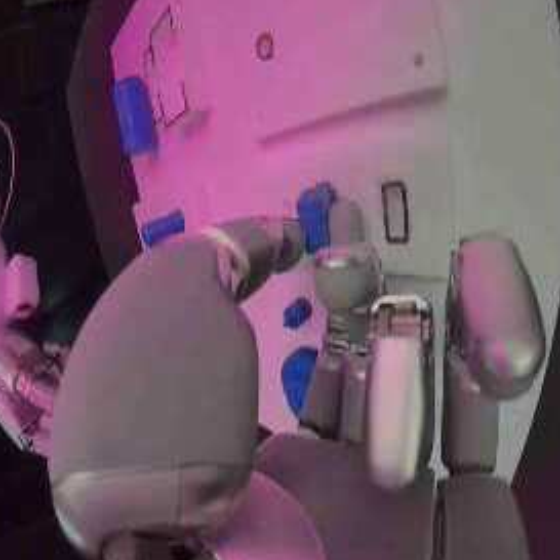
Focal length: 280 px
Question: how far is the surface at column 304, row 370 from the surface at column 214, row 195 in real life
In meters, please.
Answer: 0.13 meters.

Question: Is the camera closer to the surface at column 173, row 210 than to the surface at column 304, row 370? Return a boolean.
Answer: False

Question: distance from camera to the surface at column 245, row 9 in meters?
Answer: 0.14 meters.

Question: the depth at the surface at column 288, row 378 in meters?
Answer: 0.21 meters.

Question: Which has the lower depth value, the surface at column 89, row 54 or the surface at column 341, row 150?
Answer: The surface at column 341, row 150.

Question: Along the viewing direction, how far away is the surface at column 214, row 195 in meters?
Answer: 0.21 meters.

